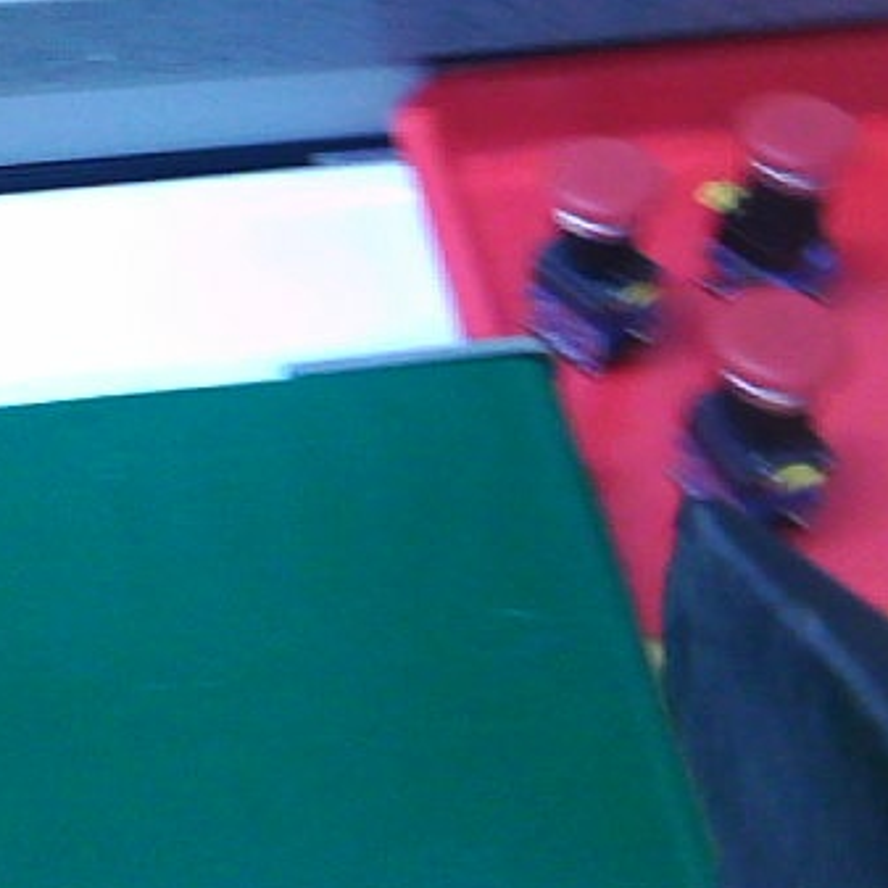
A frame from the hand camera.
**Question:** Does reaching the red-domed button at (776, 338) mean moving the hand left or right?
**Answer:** right

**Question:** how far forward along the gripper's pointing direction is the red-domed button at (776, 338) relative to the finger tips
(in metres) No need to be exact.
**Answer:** 0.23

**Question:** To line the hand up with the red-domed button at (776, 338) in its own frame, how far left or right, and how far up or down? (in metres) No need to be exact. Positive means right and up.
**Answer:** (0.13, -0.07)

